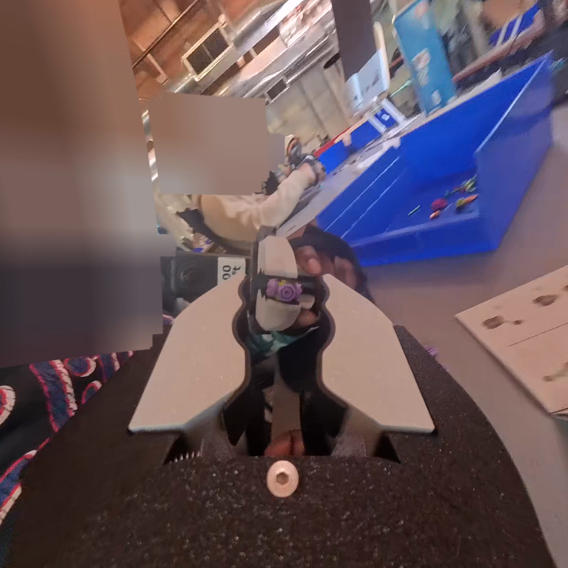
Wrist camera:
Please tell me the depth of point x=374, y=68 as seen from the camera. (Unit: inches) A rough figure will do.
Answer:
41
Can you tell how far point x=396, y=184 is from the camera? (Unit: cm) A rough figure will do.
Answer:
48
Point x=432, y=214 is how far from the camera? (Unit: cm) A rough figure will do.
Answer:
40
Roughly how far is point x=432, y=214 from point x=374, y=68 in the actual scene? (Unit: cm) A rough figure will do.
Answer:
97
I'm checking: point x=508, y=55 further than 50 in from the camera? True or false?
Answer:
true
